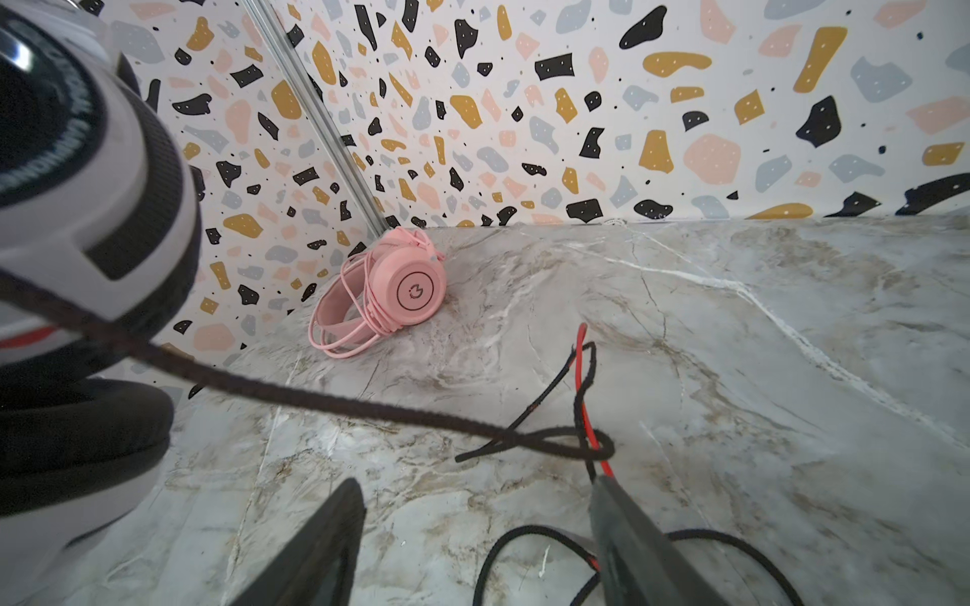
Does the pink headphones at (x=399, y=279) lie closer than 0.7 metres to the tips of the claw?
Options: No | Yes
Yes
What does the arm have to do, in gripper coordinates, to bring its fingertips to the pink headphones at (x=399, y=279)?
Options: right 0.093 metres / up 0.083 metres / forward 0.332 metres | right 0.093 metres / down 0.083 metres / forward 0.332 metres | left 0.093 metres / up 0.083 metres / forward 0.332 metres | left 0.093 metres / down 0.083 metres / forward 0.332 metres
left 0.093 metres / down 0.083 metres / forward 0.332 metres
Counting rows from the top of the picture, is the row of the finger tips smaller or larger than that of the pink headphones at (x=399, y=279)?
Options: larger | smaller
larger
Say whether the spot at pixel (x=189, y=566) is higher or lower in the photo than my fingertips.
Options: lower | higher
lower
